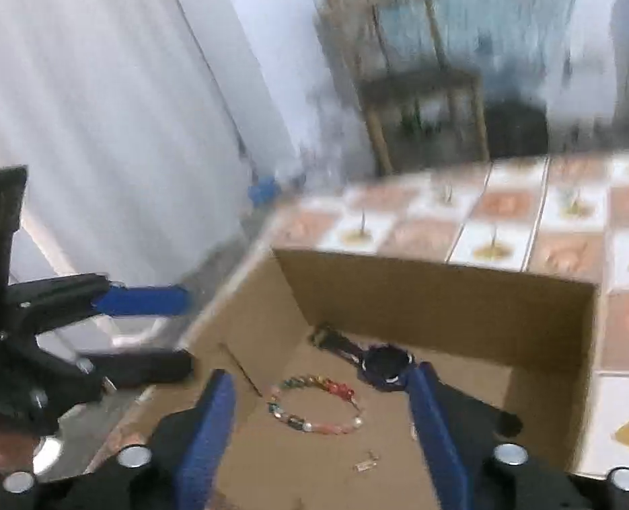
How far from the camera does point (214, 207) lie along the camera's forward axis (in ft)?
5.786

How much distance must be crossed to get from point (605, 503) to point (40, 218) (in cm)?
144.0

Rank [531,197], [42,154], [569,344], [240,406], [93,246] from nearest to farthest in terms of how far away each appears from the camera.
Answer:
[569,344] < [240,406] < [531,197] < [42,154] < [93,246]

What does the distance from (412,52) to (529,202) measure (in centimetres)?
152.2

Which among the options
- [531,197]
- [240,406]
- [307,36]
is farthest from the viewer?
[307,36]

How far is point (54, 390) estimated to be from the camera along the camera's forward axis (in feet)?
0.451

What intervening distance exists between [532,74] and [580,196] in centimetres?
140.0

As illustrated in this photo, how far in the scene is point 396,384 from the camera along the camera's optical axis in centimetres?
35.2

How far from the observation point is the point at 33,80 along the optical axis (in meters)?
1.040

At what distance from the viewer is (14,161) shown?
1036mm

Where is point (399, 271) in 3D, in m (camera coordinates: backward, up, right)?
(-0.337, -0.013, 0.070)

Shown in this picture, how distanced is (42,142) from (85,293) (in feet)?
4.021

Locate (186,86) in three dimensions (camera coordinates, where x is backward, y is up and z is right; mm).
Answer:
(-1572, 710, -535)

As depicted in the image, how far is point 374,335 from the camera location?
1.356 ft

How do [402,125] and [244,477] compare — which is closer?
[244,477]

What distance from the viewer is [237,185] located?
6.124 ft

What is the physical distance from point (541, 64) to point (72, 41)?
184.5 centimetres

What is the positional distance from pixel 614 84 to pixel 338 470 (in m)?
1.863

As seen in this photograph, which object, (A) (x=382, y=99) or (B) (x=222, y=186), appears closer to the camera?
(A) (x=382, y=99)

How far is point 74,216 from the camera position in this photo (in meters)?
1.230

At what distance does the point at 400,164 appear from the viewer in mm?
1699

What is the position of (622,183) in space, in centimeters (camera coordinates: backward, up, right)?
(-43.7, 10.2, 41.2)
